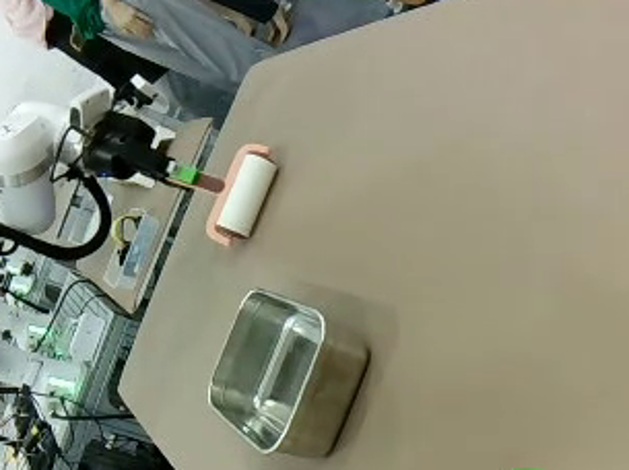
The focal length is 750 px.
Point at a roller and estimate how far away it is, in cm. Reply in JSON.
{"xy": [248, 182], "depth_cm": 92.4}
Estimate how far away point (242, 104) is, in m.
1.191
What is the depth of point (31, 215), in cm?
104.1
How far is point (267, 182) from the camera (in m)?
0.934
